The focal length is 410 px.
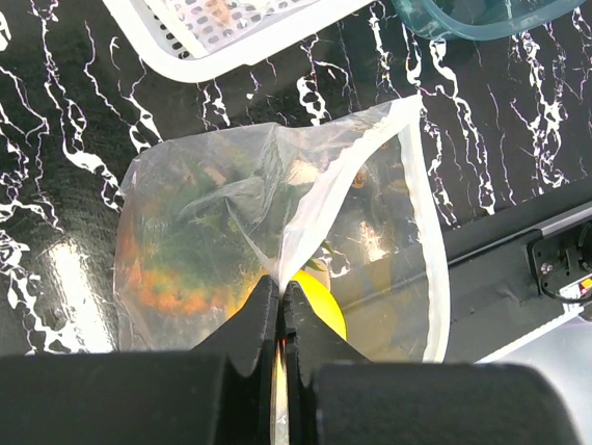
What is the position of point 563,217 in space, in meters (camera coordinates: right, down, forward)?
(0.349, -0.006, 0.531)

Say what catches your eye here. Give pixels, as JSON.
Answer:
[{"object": "zip-top bag", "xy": [265, 230]}, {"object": "lemon", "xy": [320, 299]}]

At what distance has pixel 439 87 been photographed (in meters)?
0.46

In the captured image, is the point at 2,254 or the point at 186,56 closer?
the point at 2,254

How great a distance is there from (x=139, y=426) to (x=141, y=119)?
1.194ft

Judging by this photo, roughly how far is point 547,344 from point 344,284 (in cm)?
38.6

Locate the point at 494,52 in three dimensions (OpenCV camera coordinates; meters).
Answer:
(0.238, -0.203, 0.490)

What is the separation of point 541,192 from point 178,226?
47.6cm

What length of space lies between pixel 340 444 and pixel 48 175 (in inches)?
14.56

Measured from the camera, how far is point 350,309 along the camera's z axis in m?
0.30

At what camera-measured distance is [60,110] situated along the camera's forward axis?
33.4cm

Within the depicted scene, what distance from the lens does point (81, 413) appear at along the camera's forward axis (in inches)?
1.22

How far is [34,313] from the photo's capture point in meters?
0.33

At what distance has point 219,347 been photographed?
83mm

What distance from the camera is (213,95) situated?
377mm

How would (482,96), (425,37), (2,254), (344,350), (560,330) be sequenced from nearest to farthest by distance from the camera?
(344,350) < (2,254) < (425,37) < (482,96) < (560,330)

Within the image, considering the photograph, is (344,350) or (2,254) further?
(2,254)

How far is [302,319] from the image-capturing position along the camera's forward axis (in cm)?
10.2
